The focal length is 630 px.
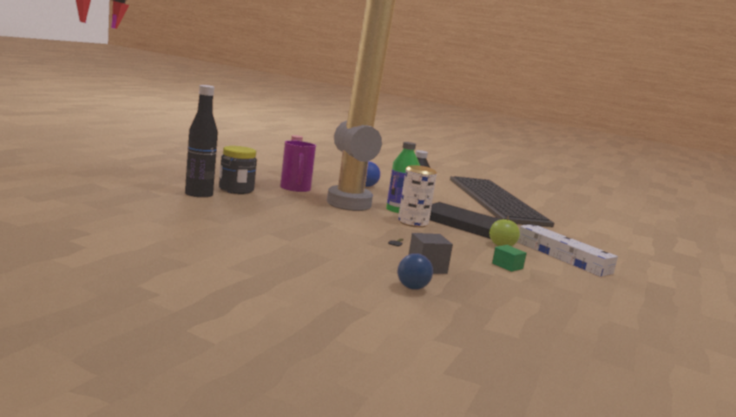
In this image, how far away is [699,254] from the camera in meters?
1.461

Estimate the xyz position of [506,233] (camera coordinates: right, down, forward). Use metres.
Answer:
(0.276, 0.049, 1.261)

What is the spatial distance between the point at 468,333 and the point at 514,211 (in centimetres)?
72.6

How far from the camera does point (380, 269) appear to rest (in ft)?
3.492

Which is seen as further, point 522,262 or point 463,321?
point 522,262

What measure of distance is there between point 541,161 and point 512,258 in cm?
149.2

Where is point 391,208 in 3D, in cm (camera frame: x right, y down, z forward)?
(5.4, -0.1, 144.2)

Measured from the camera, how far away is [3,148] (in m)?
1.514

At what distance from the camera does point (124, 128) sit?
1978 millimetres

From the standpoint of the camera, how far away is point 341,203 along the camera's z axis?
1397 millimetres

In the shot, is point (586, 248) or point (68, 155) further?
point (68, 155)

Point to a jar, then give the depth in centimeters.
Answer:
(238,169), 138.2 centimeters

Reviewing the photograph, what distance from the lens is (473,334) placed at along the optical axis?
2.852 ft

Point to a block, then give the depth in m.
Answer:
(509,258), 1.148 m

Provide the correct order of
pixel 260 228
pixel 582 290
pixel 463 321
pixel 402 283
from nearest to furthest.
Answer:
1. pixel 463 321
2. pixel 402 283
3. pixel 582 290
4. pixel 260 228

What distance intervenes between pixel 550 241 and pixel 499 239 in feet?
0.346

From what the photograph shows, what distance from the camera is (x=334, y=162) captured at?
1.921 meters

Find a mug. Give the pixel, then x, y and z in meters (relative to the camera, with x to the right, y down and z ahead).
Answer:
[298, 166], at (-0.164, -0.099, 1.483)

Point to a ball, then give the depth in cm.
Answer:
(415,271), 96.7 cm

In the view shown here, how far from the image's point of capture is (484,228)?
1.341m

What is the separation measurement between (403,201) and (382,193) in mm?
265
